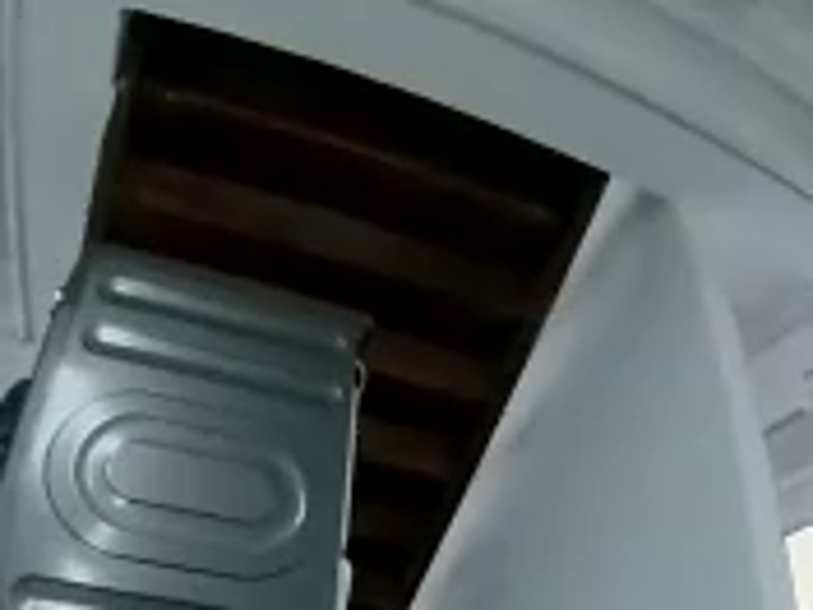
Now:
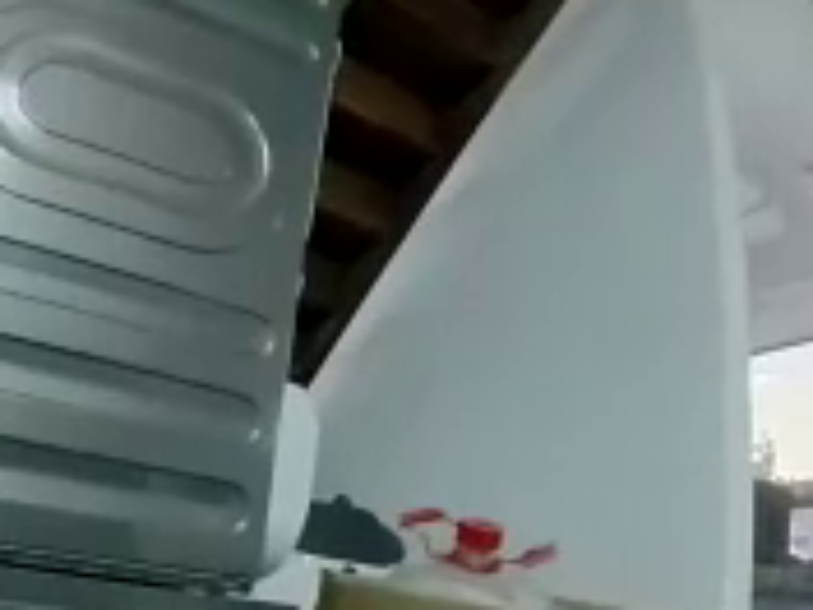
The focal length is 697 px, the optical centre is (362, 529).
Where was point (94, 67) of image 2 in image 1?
[160, 441]
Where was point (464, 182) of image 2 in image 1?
[515, 425]
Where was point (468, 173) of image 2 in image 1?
[518, 416]
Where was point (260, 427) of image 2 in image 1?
out of view
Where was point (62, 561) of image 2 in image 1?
out of view
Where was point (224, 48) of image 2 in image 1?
[260, 405]
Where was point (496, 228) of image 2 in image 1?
[550, 462]
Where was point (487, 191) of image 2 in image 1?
[539, 428]
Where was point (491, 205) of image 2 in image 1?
[544, 441]
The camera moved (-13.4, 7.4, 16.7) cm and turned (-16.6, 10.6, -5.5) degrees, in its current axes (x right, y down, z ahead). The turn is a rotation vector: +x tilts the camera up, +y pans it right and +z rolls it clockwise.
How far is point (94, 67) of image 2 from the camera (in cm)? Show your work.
Match in image 1: (160, 441)
Lens distortion: too large to triangulate
Depth ≈ 62.3 cm
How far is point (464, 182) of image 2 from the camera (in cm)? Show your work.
Match in image 1: (515, 425)
Lens distortion: too large to triangulate
Depth ≈ 195.0 cm
